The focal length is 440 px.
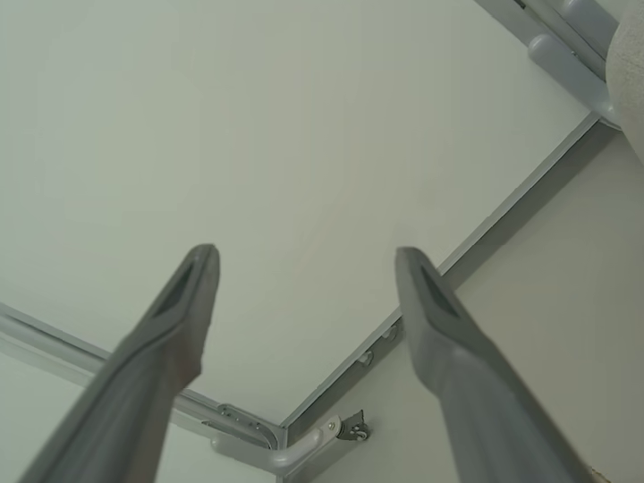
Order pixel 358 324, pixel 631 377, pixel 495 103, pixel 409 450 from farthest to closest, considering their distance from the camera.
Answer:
1. pixel 358 324
2. pixel 409 450
3. pixel 495 103
4. pixel 631 377

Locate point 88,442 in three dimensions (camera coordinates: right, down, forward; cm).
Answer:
(-3.3, 2.9, 6.2)

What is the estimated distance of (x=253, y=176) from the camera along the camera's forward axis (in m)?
0.76

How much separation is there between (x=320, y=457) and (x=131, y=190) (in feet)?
2.36

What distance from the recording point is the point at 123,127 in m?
0.70

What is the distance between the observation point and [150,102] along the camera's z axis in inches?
26.84

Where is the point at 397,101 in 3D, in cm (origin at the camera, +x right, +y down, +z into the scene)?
(11.9, -22.1, 69.6)

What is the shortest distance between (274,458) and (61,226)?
64.3 cm

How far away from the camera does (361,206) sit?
788 millimetres

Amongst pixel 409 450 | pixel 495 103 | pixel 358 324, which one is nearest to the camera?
pixel 495 103

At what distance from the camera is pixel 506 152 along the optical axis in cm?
74.3

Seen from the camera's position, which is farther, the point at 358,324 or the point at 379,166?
the point at 358,324

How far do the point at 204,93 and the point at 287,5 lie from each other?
18.4cm

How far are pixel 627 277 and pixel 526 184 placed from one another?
0.23m

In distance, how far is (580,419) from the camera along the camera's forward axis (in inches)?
22.77

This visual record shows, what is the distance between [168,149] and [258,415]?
67.7cm

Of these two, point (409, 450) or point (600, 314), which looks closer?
point (600, 314)

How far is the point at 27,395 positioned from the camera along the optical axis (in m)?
0.75

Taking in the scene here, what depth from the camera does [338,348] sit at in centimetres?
96.0

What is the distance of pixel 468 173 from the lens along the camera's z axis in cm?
76.2

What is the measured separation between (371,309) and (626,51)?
2.115 ft

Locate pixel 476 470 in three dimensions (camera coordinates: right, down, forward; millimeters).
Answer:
(24, 36, 72)

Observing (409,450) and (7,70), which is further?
(409,450)
